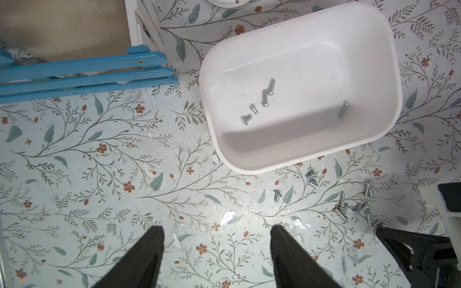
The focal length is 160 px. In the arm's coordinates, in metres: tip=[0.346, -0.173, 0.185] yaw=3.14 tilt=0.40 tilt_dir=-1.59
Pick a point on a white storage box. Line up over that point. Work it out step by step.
White storage box: pixel (262, 154)
Where the gripper would land: (220, 167)
Error right in the picture ≈ 0.070 m
Error up in the picture ≈ 0.021 m
Picture right, in the arm's axes = (cos(yaw), sin(yaw)) = (cos(3.14), sin(3.14)) = (-1.000, 0.002)
Picture up, in the arm's axes = (-sin(yaw), cos(yaw)) = (-0.002, -1.000)
Move = error right × picture right + error up × picture up = 0.070 × (-1.000, 0.002) + 0.021 × (-0.002, -1.000) = (-0.070, -0.021) m
Target = tip + move = (0.346, -0.173) + (-0.070, -0.021) = (0.276, -0.194) m
Distance to move = √((-0.070)² + (-0.021)²) = 0.073 m
Already lined up (within 0.02 m)? 0.073 ≥ 0.02, so no
